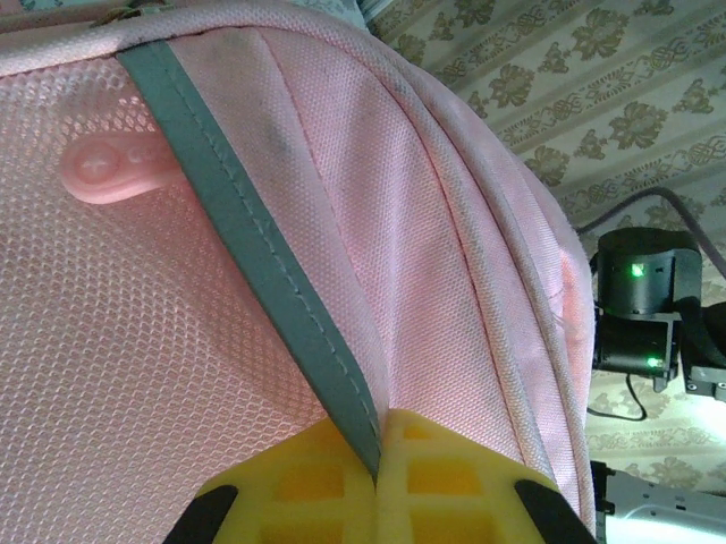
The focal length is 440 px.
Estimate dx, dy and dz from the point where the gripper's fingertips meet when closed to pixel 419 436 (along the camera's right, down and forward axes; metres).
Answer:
(0.007, -0.005, -0.015)

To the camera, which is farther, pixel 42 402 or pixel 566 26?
pixel 566 26

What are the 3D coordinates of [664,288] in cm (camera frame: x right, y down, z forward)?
(22.9, 1.2, 33.8)

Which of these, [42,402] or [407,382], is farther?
[407,382]

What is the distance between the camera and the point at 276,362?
100 millimetres

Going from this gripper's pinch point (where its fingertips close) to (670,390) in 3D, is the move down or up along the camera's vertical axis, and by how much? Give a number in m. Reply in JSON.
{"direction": "down", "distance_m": 0.155}

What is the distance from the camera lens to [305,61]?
111mm

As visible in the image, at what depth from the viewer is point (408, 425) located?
8.3cm

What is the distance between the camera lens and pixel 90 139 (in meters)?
0.092

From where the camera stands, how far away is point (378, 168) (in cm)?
11.9

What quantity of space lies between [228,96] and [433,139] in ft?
0.180

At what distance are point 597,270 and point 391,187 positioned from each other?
308 millimetres

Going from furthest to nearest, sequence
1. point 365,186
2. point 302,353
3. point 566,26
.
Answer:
point 566,26
point 365,186
point 302,353

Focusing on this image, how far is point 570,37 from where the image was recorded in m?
0.638

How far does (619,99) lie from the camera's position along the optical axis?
628mm

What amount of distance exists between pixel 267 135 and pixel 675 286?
35.3cm

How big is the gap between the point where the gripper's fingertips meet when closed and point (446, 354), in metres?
0.037

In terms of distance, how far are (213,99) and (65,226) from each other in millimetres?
41

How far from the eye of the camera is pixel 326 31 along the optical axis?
0.112 meters

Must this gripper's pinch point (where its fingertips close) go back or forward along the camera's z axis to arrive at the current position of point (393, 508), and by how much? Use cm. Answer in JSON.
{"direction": "back", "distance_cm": 3.5}

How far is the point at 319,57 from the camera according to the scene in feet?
0.369

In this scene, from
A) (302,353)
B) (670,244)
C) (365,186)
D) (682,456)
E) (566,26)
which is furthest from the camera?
(682,456)

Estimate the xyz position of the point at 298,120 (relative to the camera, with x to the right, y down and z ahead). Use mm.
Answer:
(-17, -37, 108)

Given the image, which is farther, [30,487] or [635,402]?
[635,402]

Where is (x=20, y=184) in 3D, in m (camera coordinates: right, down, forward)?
(-0.070, -0.018, 0.089)

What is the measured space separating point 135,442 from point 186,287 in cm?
3.7

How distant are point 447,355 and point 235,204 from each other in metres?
0.072
